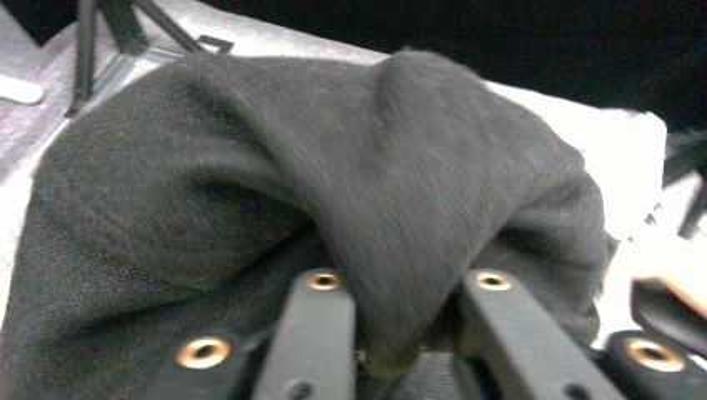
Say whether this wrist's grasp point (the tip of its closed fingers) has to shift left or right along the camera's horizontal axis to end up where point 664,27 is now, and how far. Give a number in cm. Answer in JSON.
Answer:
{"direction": "right", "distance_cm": 87.2}

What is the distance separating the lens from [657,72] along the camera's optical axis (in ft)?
3.772

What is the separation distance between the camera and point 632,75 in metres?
1.180

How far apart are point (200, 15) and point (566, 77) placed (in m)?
1.367

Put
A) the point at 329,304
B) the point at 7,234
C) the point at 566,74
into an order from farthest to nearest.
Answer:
the point at 566,74 > the point at 7,234 > the point at 329,304

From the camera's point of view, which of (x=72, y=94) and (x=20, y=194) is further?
(x=72, y=94)

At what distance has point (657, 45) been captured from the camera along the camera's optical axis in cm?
107.4

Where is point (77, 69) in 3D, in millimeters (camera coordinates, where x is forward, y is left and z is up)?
(1111, 855, 407)

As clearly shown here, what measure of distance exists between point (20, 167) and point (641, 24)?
1845mm

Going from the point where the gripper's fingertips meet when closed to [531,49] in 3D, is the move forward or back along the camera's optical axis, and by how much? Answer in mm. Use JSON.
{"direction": "forward", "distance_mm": 1074}

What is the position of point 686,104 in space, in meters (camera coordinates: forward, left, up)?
(1.229, -1.136, 0.329)

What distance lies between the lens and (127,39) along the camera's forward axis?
1.248m

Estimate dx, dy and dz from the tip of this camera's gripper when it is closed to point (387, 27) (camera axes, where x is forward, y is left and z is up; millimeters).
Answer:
(1156, -110, 616)

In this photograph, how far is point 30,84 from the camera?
3.813 feet

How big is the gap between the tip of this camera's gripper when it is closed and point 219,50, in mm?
1420

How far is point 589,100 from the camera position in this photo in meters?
1.312

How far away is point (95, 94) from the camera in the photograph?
1.194 metres

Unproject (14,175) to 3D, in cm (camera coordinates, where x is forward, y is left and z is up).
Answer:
(104.0, 98.3, 7.1)

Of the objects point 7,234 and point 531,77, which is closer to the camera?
point 7,234

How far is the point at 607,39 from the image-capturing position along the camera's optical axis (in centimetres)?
109.1

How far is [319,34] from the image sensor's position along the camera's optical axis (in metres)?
1.378

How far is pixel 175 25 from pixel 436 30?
0.871m

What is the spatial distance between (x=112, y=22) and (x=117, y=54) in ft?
0.409

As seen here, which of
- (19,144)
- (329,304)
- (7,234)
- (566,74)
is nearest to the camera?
(329,304)

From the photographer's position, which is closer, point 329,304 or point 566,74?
point 329,304

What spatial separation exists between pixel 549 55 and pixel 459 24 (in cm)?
31.9

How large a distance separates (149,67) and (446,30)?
3.430ft
